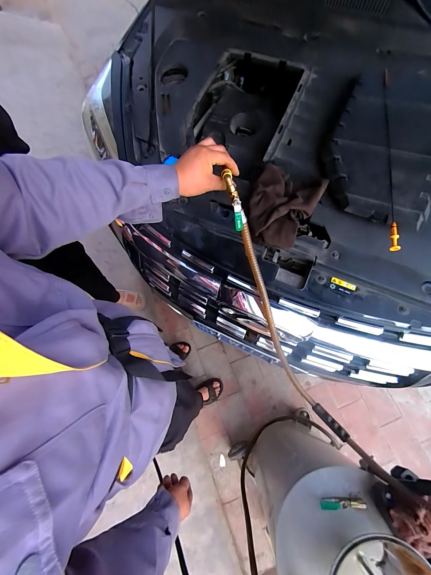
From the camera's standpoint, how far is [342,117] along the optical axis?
657 millimetres

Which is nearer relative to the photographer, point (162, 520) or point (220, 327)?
point (162, 520)

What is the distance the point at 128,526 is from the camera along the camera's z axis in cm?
40.9

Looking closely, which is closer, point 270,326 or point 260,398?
point 270,326

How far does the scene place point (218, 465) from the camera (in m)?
1.209

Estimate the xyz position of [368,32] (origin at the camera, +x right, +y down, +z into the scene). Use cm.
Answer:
(49.0, -81.5, 75.1)

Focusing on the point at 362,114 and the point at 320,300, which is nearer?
the point at 320,300

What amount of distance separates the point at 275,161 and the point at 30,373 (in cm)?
76.7

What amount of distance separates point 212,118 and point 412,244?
0.740 metres

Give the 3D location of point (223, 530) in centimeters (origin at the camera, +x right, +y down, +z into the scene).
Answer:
(3.5, 111.0, 107.5)

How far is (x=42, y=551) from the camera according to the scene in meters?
0.160

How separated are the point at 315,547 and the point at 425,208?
87.3 centimetres

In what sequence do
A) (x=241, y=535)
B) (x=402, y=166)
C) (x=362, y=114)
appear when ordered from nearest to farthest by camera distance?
1. (x=402, y=166)
2. (x=362, y=114)
3. (x=241, y=535)

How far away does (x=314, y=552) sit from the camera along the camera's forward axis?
1.918ft

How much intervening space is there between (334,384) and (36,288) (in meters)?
1.486

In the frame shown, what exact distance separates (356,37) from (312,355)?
102.4cm

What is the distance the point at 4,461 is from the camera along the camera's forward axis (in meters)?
0.167

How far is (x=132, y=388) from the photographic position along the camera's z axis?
34.2 centimetres

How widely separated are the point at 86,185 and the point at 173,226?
30.8 cm

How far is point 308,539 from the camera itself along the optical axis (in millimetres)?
602

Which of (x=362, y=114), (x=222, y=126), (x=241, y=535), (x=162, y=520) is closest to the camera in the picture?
(x=162, y=520)

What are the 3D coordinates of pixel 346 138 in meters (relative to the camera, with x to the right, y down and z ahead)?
(0.364, -0.413, 0.651)

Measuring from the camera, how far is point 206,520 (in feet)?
3.620
